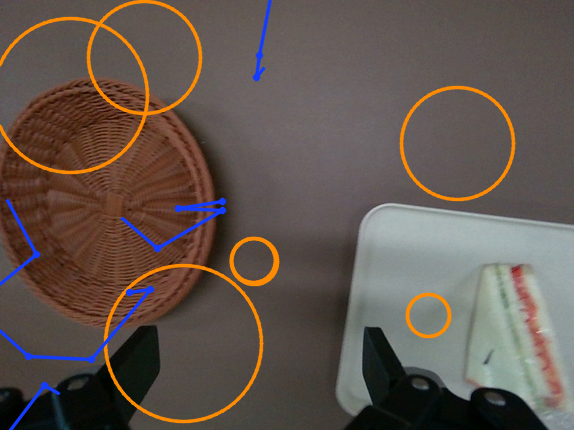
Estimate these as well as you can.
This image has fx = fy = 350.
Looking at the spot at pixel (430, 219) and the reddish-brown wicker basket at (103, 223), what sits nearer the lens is the spot at pixel (430, 219).
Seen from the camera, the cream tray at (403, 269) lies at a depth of 404 millimetres.
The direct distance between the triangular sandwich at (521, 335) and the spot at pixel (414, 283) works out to 112 millimetres.
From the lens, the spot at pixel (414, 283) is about 404 millimetres away.
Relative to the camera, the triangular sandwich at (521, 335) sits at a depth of 329 millimetres.
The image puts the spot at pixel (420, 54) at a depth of 379 millimetres.
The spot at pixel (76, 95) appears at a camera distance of 403 millimetres.
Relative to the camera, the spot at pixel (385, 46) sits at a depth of 384 millimetres.
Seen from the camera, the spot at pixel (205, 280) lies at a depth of 446 millimetres.
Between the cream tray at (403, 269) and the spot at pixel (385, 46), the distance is 253 millimetres.
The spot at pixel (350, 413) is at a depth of 428 millimetres.
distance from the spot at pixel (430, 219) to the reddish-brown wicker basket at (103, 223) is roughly 408 millimetres
